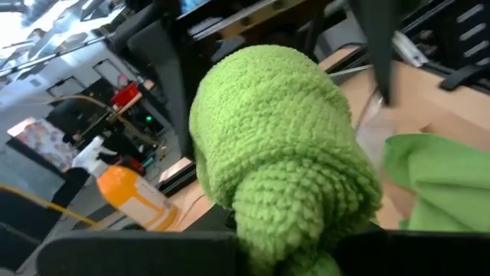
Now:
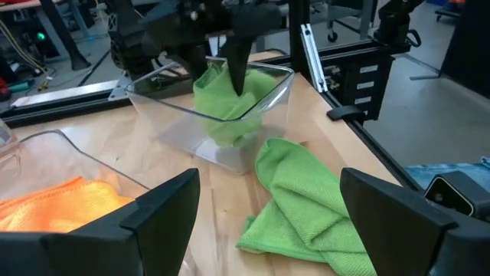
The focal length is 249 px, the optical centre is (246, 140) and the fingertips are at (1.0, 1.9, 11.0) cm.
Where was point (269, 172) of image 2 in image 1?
[402, 171]
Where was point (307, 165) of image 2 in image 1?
[444, 152]
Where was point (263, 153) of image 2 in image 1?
[386, 155]
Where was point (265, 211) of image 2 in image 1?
[416, 211]
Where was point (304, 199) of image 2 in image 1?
[461, 189]
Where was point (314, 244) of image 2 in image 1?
out of view
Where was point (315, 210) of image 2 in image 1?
[481, 197]
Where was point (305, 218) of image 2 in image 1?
[473, 209]
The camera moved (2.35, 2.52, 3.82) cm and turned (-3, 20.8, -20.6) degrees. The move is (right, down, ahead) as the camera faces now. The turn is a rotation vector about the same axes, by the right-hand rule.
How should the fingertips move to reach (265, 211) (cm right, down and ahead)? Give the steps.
In image 1: (416, 211)
Lens distortion: small, but the shift is too small to rely on once the turn is undone
Estimated depth ≈ 27.8 cm
Right of the camera = (x − centre x) × depth / focal length = (265 − 246) × 27.8 / 249 = 2.1 cm
Down from the camera = (y − centre y) × depth / focal length = (211 − 140) × 27.8 / 249 = 7.9 cm
Offset = (right, down, depth) − fingertips = (2.1, 7.9, 27.8) − (1.0, 1.9, 11.0) = (1.1, 6.0, 16.8) cm
Would the fingertips close on that exact spot? no
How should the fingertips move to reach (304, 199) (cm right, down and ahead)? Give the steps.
In image 1: (461, 189)
Lens distortion: small
Corrected for the turn = (461, 189) rotated by (3, -20.8, 20.6) degrees = (315, 212)
Disparity in y = 212 − 199 = 13 px
Pixels from centre = 212 − 140 = 72 px
Depth = (focal length × move down − pixels from centre × move ahead) / disparity = (249 × 2.52 − 72 × 3.82) / 13 = (627.48 − 275.04) / 13 = 352.44 / 13 = 27.1 cm
Right of the camera = (x − centre x) × depth / focal length = (304 − 246) × 27.1 / 249 = 6.3 cm
Down from the camera = (y − centre y) × depth / focal length = (199 − 140) × 27.1 / 249 = 6.4 cm
Offset = (right, down, depth) − fingertips = (6.3, 6.4, 27.1) − (1.0, 1.9, 11.0) = (5.3, 4.5, 16.1) cm
Would the fingertips close on that exact spot? no
